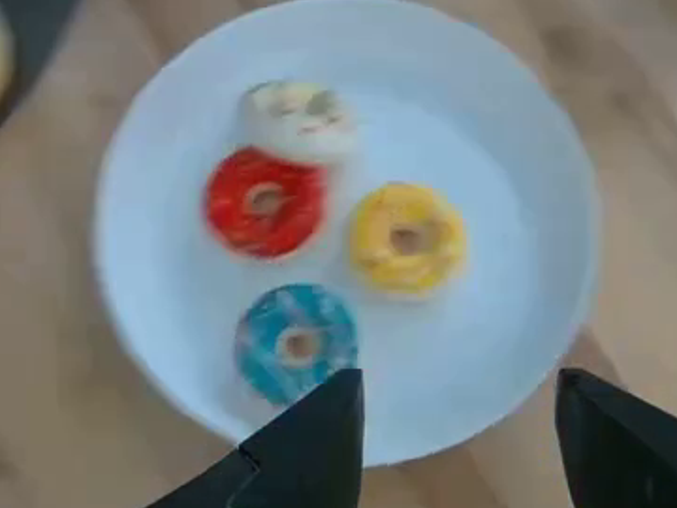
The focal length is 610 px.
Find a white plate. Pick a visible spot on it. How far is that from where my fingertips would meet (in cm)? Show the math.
Where the fingertips would meet: pixel (475, 405), depth ≈ 10.9 cm
White plate: pixel (512, 132), depth ≈ 27.0 cm
Forward = object depth - fingertip depth = 27.0 - 10.9 = 16.1 cm
Right of the fingertips ≈ 3.2 cm
Down from the fingertips ≈ -9.3 cm
Total distance = √(forward² + right² + down²) = √(16.1² + 3.2² + (-9.3)²) = 18.9 cm
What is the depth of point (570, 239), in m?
0.257
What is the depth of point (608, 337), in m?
0.265
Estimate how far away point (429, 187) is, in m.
0.248
